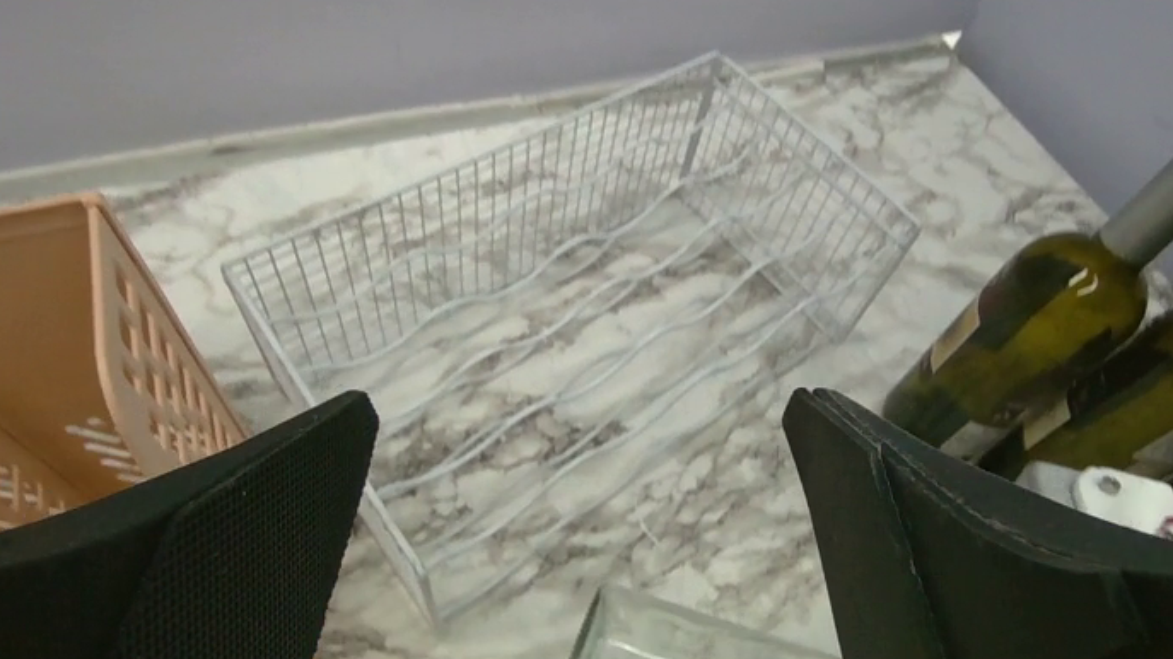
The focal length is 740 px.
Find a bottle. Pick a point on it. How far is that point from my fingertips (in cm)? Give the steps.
Where the fingertips would meet: pixel (583, 405), depth ≈ 14.9 cm
Bottle: pixel (1052, 314), depth ≈ 40.4 cm
Forward = object depth - fingertip depth = 40.4 - 14.9 = 25.5 cm
Right of the fingertips ≈ 24.5 cm
Down from the fingertips ≈ -1.7 cm
Straight-line distance = √(forward² + right² + down²) = √(25.5² + 24.5² + (-1.7)²) = 35.4 cm
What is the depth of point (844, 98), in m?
0.784
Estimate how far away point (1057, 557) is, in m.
0.066
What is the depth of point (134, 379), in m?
0.239
